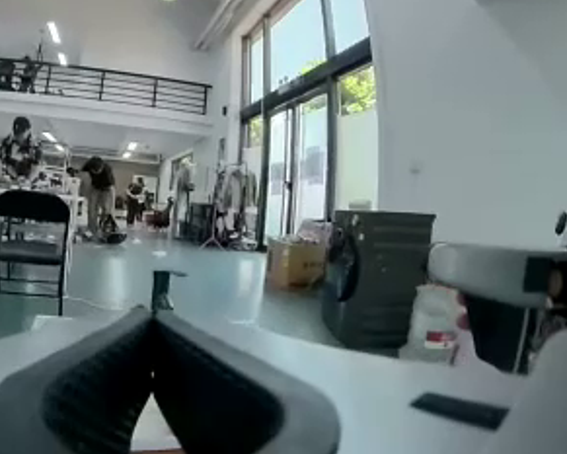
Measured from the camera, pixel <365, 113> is 3.5 m away.
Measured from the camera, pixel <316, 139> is 4.1 m away.
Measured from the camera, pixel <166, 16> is 5.2 m away.
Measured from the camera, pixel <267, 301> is 2.6 m away.
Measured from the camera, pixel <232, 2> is 4.6 m away.
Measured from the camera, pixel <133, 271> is 2.7 m away.
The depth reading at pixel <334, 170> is 3.8 m.
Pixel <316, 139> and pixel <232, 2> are 3.2 m apart.
